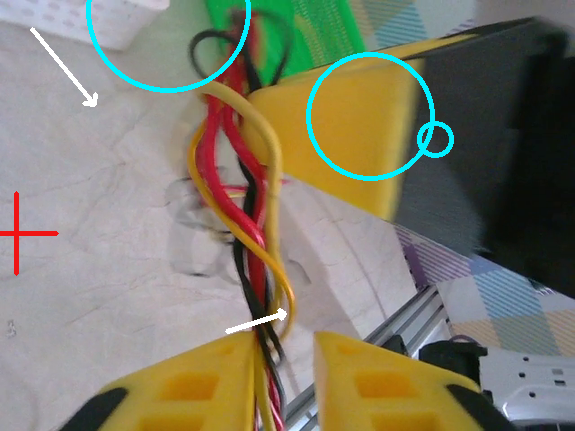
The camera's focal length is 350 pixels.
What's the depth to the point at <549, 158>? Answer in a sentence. The range from the camera to the point at <549, 158> is 92 millimetres.
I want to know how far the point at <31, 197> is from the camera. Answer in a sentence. The distance between the lens and the point at <31, 197> is 265 millimetres.
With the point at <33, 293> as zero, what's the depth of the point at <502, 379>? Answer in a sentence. The camera's distance to the point at <502, 379> is greater than its distance to the point at <33, 293> by 106 millimetres.
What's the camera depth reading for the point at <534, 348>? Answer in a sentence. The point at <534, 348> appears at a camera distance of 628 millimetres.
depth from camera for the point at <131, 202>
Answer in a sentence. The estimated depth of the point at <131, 202> from the camera is 319 millimetres.
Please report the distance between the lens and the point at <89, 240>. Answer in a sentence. From the lens, the point at <89, 240> is about 284 millimetres away.
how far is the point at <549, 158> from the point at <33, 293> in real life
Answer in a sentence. Going straight from the point at <33, 293> to the point at <549, 158> covers 299 millimetres.
